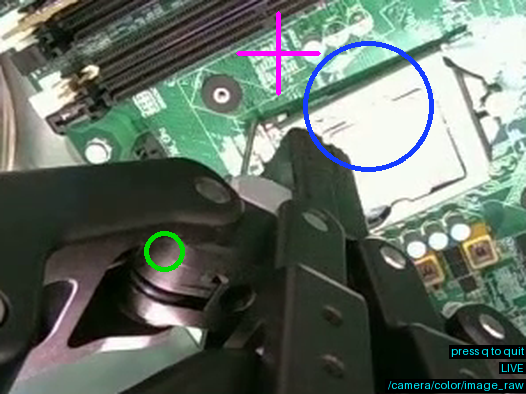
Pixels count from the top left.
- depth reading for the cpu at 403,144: 212 millimeters
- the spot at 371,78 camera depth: 207 millimeters
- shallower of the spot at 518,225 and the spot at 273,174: The spot at 273,174
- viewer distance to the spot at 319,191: 141 millimeters
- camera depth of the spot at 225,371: 84 millimeters
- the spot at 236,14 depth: 197 millimeters
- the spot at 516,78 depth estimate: 208 millimeters
